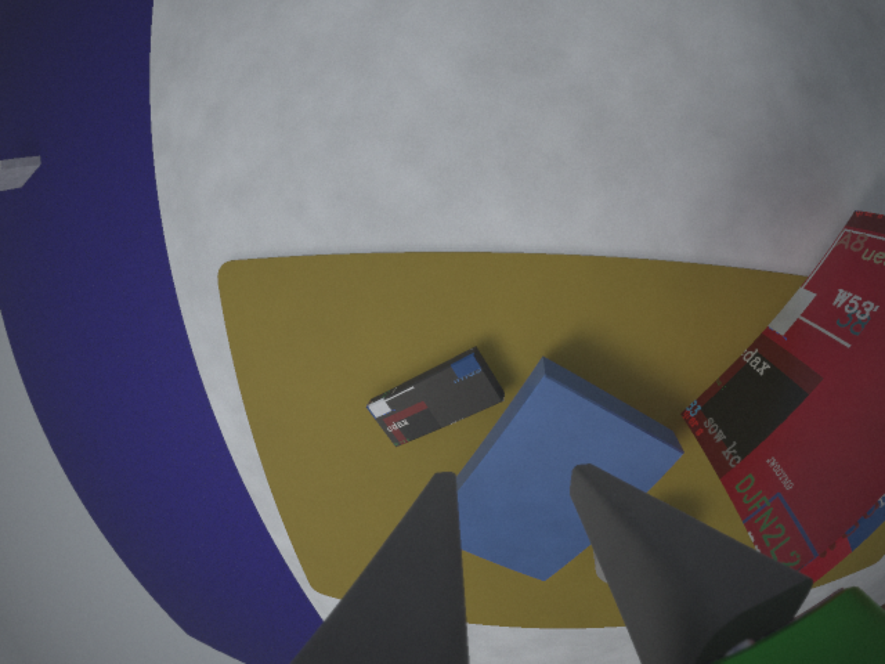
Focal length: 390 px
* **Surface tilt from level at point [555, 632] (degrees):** 3
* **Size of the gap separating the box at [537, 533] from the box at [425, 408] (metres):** 0.005
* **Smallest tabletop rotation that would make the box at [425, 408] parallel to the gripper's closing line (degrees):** 31
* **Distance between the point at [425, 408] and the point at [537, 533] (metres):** 0.088
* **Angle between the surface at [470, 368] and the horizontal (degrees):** 1
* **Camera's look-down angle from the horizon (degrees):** 68
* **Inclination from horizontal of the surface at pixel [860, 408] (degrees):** 90
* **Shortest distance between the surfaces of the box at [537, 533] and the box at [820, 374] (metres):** 0.009
